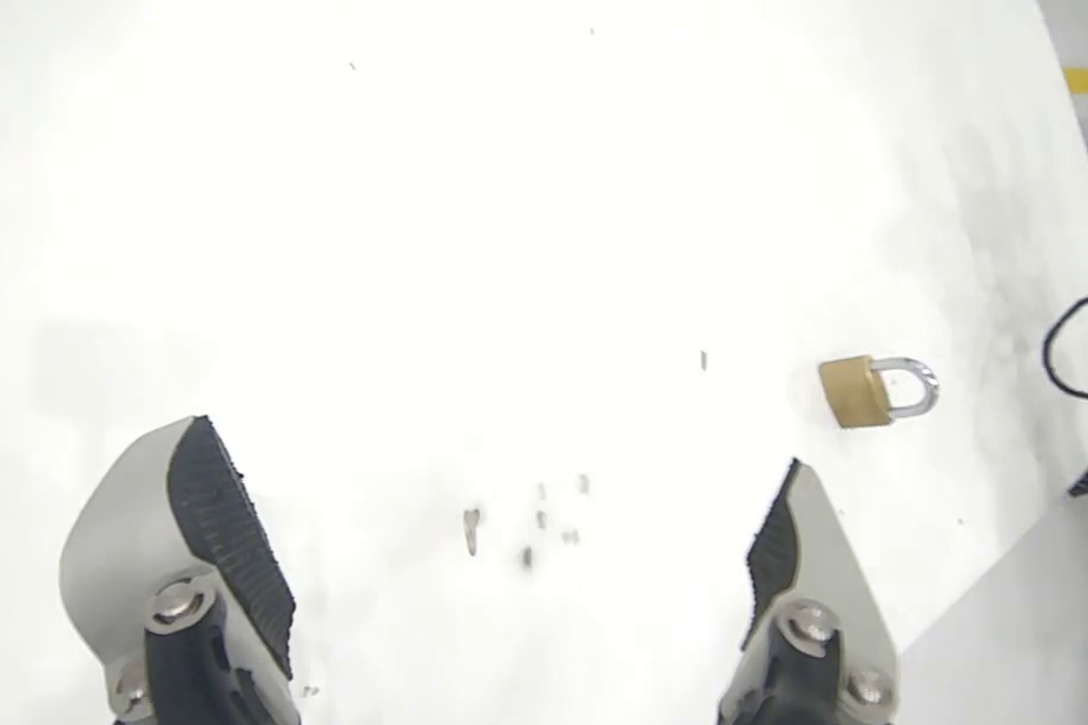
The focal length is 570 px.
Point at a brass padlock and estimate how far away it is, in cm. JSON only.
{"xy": [855, 383], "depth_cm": 33.7}
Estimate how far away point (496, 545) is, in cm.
26.5
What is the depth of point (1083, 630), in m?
1.693
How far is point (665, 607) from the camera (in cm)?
30.1
